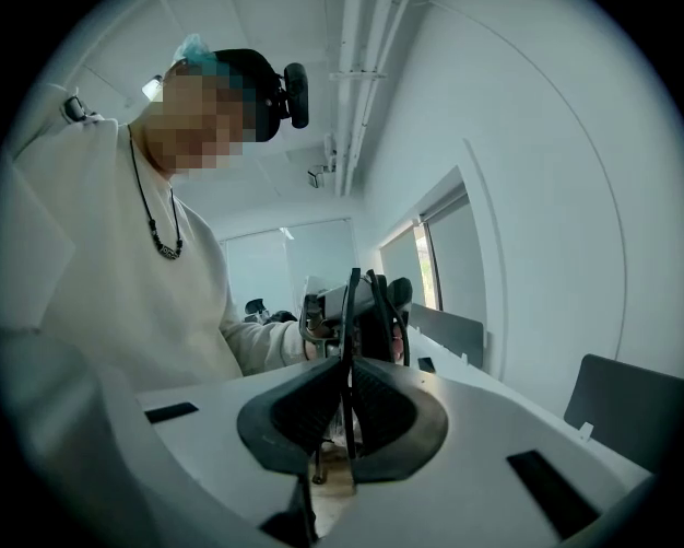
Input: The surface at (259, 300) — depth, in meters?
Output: 2.044 meters
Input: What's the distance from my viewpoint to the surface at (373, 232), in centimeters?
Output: 256.0 centimeters
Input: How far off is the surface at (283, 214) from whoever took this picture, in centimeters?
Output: 270.7 centimeters
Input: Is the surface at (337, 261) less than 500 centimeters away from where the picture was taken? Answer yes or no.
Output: yes
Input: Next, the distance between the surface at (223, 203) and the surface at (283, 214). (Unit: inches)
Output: 50.0 inches
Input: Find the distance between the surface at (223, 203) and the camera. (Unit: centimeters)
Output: 261.6 centimeters
